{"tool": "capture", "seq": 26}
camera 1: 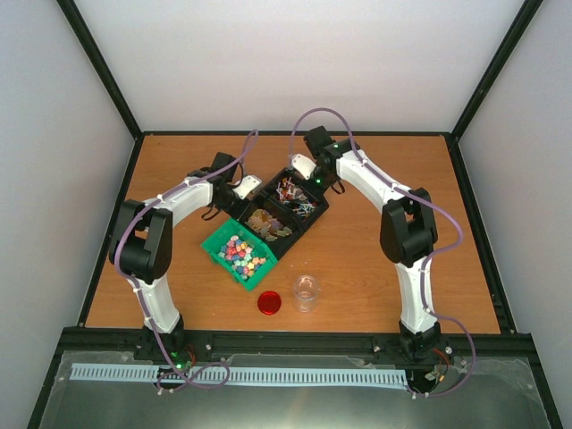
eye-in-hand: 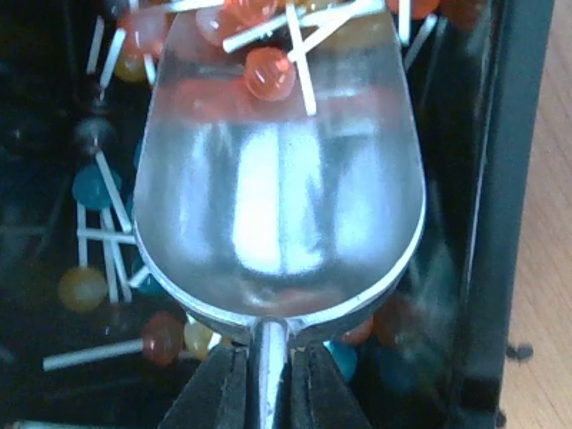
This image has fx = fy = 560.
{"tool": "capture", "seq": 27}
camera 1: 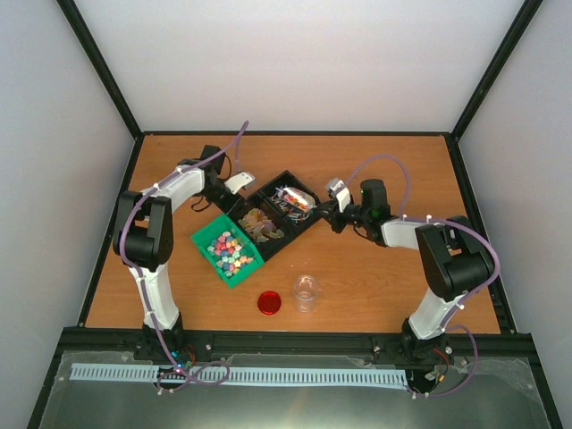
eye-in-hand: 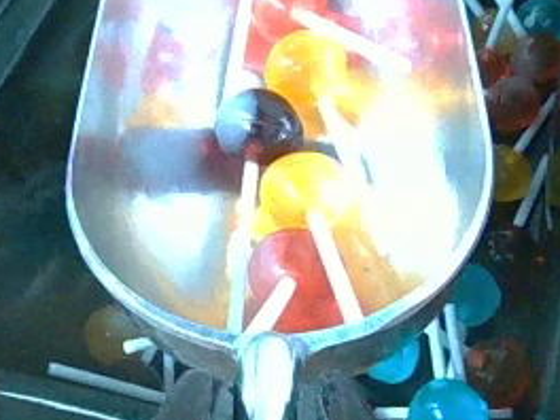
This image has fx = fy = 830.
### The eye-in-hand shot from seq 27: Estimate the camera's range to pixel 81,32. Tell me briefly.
It's about 6.8 inches away.

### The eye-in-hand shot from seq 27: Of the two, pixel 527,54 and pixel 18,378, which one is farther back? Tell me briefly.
Probably pixel 527,54.

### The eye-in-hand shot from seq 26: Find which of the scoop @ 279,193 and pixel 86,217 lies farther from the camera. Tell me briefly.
My answer is pixel 86,217.

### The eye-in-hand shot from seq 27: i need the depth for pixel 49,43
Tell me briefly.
Its depth is about 6.5 inches.

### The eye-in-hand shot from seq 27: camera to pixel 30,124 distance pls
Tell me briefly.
6.4 inches from the camera.

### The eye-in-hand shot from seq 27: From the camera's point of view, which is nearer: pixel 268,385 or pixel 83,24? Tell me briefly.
Going with pixel 268,385.

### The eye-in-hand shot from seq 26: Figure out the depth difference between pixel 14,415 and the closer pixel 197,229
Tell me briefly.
That's about 0.9 inches.

